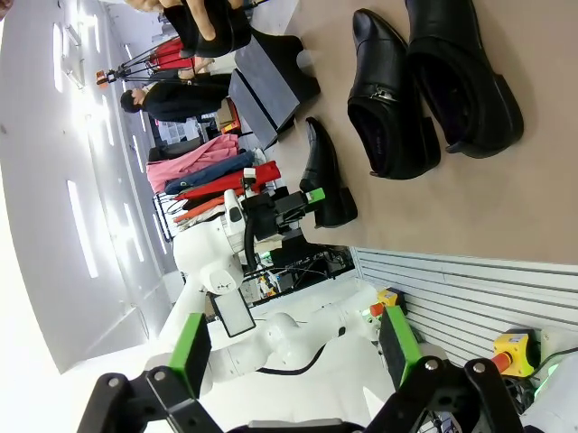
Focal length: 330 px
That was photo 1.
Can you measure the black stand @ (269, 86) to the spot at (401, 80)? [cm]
45cm
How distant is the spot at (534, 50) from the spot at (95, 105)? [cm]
595cm
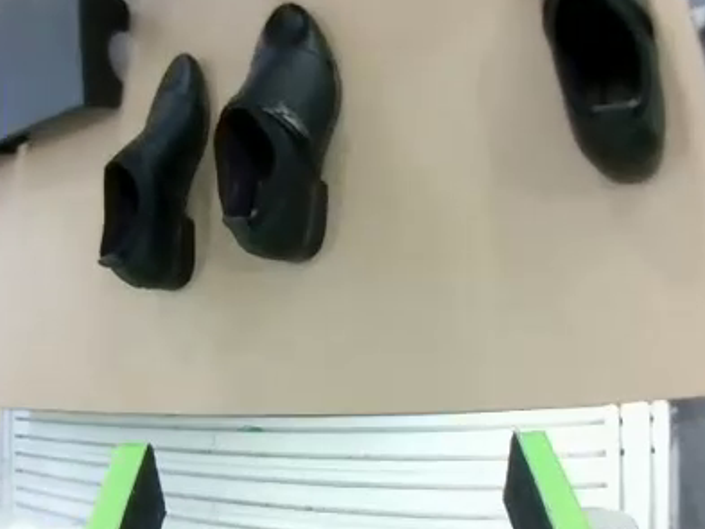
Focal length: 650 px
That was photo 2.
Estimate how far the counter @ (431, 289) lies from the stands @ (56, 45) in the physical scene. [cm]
58cm
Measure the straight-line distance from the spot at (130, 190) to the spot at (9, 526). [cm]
69cm
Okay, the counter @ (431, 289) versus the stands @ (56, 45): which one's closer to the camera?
the counter
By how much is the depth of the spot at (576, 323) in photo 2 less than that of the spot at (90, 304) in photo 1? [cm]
245cm
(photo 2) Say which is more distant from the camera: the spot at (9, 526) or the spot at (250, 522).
the spot at (9, 526)
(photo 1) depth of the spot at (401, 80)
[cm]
40cm
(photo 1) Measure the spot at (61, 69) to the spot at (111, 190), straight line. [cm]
214cm
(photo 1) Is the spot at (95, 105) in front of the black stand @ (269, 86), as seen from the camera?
no
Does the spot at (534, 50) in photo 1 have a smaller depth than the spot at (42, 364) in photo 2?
yes
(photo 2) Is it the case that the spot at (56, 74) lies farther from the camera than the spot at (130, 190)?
yes
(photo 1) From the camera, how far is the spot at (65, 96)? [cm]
339cm
